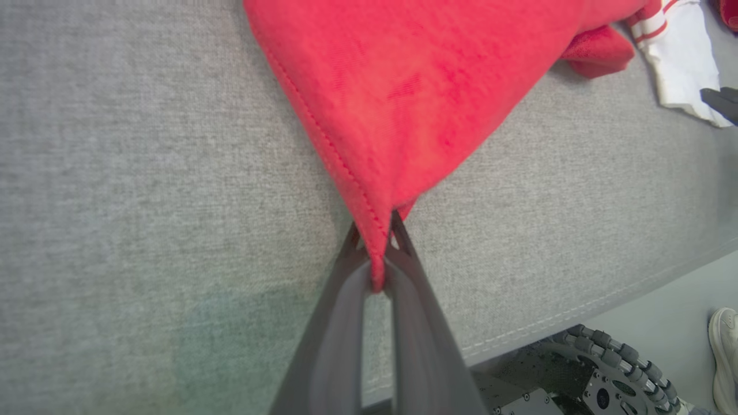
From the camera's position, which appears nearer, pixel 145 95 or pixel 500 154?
pixel 145 95

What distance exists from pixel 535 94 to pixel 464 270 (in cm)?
9.0

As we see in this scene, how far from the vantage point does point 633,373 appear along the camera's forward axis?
316 mm

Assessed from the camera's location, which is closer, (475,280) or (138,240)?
(138,240)

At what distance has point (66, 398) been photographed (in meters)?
0.068

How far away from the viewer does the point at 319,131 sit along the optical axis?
93mm

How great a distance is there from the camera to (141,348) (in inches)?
2.97

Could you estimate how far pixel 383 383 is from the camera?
0.102 m

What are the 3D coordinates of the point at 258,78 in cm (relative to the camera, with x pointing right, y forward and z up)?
(-3.6, 9.1, 4.0)

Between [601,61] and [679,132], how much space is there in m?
0.107

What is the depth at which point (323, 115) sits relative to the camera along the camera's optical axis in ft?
0.301

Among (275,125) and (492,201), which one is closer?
(275,125)

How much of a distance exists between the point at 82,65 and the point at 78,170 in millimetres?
31

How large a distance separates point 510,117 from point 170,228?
13.5cm

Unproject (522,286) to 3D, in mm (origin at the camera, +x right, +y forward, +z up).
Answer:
(68, 122, -38)

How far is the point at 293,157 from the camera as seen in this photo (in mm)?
92

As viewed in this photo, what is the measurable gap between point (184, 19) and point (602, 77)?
20.0 centimetres

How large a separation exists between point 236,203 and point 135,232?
27mm

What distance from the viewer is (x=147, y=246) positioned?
77 mm

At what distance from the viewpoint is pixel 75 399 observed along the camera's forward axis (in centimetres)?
6.9

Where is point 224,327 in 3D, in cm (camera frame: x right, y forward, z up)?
(-4.3, 8.3, -3.8)
